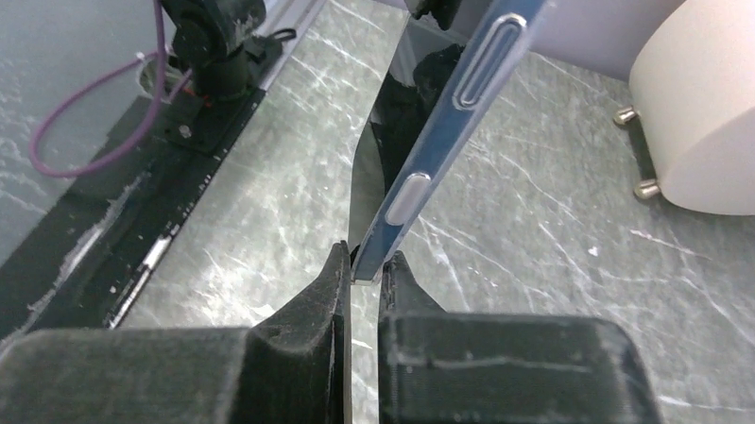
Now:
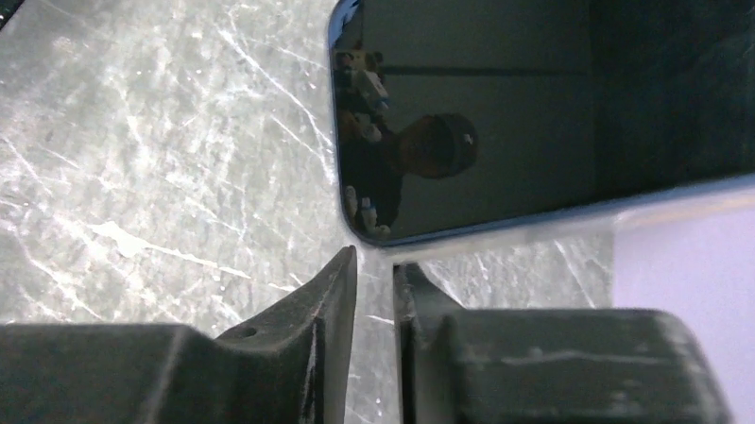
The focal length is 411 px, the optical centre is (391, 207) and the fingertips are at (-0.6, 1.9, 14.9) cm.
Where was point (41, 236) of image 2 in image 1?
[224, 318]
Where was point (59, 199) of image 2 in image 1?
[235, 291]
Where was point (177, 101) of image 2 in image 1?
[311, 212]
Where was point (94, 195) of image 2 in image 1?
[257, 286]
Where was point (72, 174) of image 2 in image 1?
[244, 272]
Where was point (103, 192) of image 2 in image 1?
[263, 283]
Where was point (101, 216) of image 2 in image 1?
[261, 301]
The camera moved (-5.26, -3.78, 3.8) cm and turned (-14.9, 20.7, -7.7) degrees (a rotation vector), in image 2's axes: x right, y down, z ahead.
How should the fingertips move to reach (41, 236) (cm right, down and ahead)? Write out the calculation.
In image 1: (224, 318)
Lens distortion: small
Corrected for the turn = (224, 318) rotated by (14.9, -20.7, 7.7) degrees = (10, 182)
Disparity in y = 182 − 236 = -54 px
Pixels from centre = 182 − 207 = -25 px
Depth = (focal length × move down − pixels from centre × move ahead) / disparity = (411 × (-3.78) − (-25) × 3.8) / (-54) = (-1553.58 − (-95)) / (-54) = -1458.58 / (-54) = 27.0 cm
Right of the camera ≈ -23.3 cm
Down from the camera ≈ 1.9 cm
Offset = (right, down, depth) − fingertips = (-23.3, 1.9, 27.0) − (-0.6, 1.9, 14.9) = (-22.7, 0.0, 12.1) cm
Between the fingers? no
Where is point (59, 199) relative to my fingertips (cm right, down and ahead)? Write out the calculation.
In image 1: (235, 291)
Lens distortion: small
Corrected for the turn = (235, 291) rotated by (14.9, -20.7, 7.7) degrees = (26, 151)
Disparity in y = 151 − 199 = -48 px
Pixels from centre = 151 − 207 = -56 px
Depth = (focal length × move down − pixels from centre × move ahead) / disparity = (411 × (-3.78) − (-56) × 3.8) / (-48) = (-1553.58 − (-212.8)) / (-48) = -1340.78 / (-48) = 27.9 cm
Right of the camera ≈ -22.9 cm
Down from the camera ≈ -0.6 cm
Offset = (right, down, depth) − fingertips = (-22.9, -0.6, 27.9) − (-0.6, 1.9, 14.9) = (-22.3, -2.5, 13.0) cm
Between the fingers? no
